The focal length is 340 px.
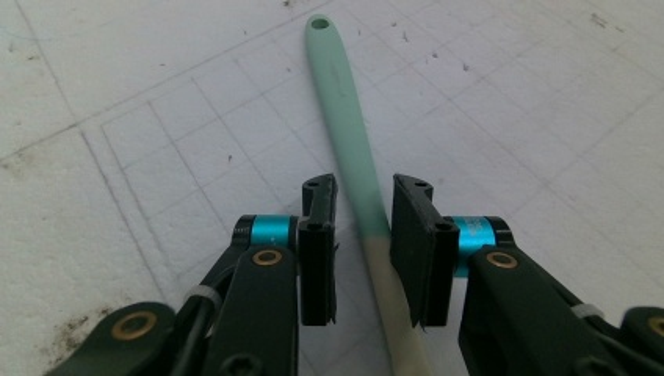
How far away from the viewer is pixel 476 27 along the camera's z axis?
6.13 inches

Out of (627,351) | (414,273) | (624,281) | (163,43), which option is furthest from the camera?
(163,43)

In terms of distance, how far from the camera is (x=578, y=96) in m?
0.137

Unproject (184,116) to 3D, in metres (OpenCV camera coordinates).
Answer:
(-0.057, -0.027, 0.133)

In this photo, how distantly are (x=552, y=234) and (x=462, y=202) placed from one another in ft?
0.097

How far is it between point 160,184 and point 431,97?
0.354ft

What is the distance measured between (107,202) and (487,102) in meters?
0.146

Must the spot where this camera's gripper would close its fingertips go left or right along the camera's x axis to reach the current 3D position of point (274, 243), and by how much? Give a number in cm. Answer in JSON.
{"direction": "left", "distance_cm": 2.4}

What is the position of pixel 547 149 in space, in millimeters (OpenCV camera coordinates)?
(81, -14, 125)

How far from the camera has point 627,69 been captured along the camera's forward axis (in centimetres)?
14.3

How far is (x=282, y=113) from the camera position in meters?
0.133

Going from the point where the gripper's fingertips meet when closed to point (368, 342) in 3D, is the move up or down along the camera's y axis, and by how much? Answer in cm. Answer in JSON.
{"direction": "down", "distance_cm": 3.8}

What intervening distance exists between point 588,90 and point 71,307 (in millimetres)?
202

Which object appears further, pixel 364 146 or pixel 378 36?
pixel 378 36

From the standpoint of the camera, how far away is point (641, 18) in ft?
0.519

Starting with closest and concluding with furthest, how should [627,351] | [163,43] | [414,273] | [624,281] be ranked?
[627,351]
[414,273]
[624,281]
[163,43]

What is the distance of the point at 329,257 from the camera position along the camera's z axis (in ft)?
0.234

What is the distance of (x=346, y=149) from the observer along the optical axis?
0.122 m

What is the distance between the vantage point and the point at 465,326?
72 mm

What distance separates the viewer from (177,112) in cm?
13.4

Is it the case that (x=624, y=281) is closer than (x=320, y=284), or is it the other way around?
(x=320, y=284)

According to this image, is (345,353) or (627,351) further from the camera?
(345,353)

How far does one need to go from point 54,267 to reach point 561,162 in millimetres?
175

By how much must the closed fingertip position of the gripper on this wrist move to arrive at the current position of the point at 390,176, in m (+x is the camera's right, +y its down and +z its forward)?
(0.011, -0.010, 0.008)

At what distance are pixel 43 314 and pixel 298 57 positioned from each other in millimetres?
127

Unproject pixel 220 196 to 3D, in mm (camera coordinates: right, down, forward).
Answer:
(-38, 3, 117)

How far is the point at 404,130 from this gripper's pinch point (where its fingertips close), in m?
0.037
